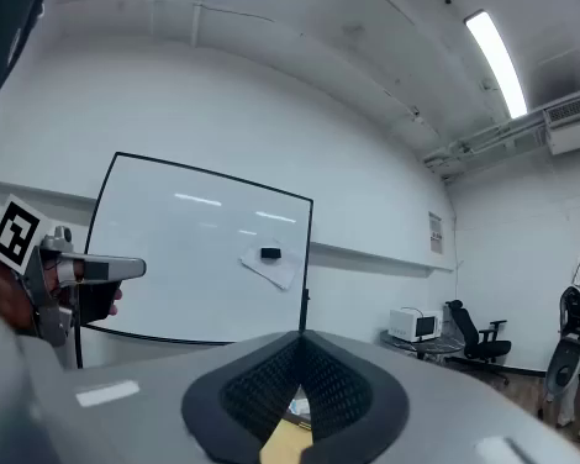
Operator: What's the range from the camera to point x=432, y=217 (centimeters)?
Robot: About 244.6 cm from the camera.
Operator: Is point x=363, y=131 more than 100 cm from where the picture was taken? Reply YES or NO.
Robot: YES
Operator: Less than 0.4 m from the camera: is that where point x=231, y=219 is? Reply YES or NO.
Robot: NO
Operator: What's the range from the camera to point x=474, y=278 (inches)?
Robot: 85.1 in, roughly.
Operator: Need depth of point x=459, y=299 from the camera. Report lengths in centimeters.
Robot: 229.6 cm, roughly.
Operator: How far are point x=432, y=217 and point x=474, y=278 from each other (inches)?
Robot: Looks like 50.6 in.
